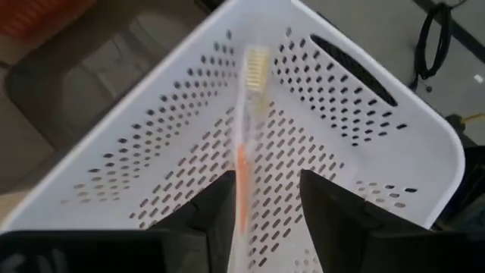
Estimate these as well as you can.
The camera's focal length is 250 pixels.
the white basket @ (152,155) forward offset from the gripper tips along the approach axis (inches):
2.5
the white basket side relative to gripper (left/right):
left
